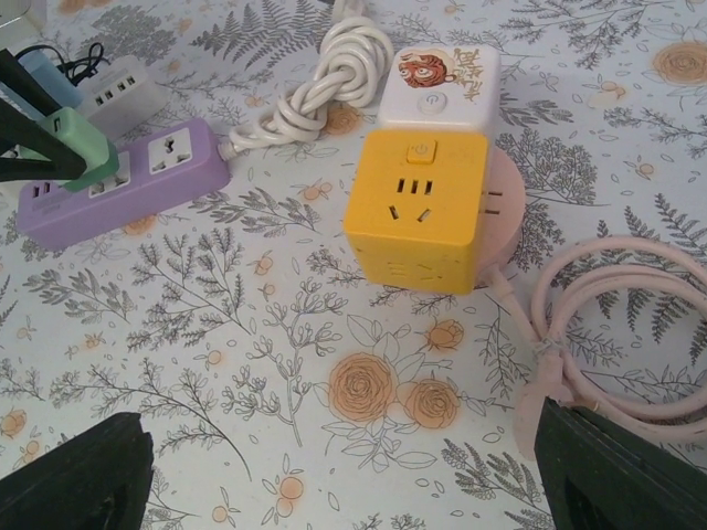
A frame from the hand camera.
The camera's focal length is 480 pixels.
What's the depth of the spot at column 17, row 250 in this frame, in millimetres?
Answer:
376 millimetres
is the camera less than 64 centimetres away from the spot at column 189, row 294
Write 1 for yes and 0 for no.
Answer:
1
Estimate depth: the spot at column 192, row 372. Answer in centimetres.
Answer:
29.5 centimetres
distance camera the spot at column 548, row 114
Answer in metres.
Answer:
0.328 metres
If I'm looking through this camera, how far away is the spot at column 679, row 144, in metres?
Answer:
0.296 metres
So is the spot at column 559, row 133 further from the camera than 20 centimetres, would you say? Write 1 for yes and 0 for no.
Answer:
1
